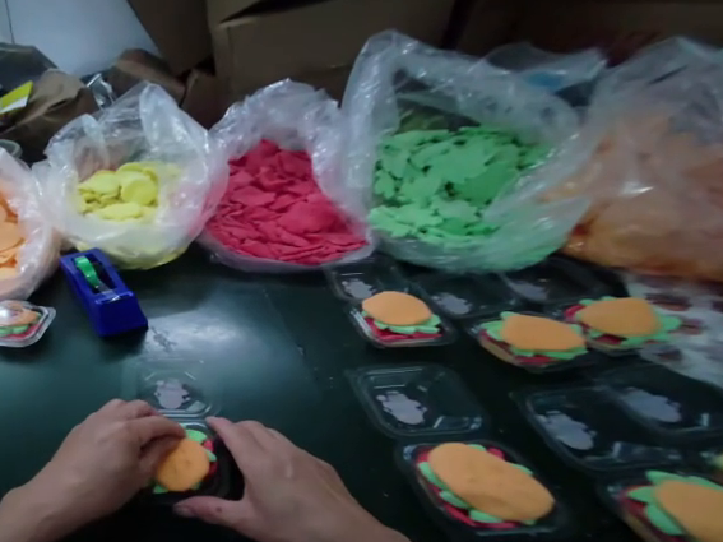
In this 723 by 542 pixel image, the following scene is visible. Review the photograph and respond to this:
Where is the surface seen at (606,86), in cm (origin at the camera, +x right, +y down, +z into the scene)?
(23.9, -27.2, 74.6)

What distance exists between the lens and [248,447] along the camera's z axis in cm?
27.0

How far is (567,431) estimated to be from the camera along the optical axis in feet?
1.443

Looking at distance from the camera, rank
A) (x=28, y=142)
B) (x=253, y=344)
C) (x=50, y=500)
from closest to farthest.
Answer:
(x=50, y=500)
(x=253, y=344)
(x=28, y=142)

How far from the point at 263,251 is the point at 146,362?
0.884 ft

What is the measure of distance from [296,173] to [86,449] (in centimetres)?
66.6

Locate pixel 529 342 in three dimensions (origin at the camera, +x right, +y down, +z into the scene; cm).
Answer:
(14.0, 9.3, 50.1)

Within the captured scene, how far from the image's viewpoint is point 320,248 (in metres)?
0.586

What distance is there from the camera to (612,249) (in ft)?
2.305

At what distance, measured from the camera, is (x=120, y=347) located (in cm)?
41.4

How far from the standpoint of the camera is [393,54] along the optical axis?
0.660 m

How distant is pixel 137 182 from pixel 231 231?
21.7 centimetres

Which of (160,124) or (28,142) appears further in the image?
(28,142)

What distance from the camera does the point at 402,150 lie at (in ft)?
2.355

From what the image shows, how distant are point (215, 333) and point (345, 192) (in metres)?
0.316

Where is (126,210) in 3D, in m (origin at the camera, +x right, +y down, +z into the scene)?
(-0.326, -0.143, 0.581)

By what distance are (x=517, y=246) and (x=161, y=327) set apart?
1.386ft

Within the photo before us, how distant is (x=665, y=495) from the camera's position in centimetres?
37.5

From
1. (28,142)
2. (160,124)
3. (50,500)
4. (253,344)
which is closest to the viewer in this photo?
(50,500)

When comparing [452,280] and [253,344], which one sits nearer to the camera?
[253,344]

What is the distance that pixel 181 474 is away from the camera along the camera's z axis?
24.8 centimetres

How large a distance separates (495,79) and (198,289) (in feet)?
1.544

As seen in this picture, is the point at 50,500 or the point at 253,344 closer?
the point at 50,500
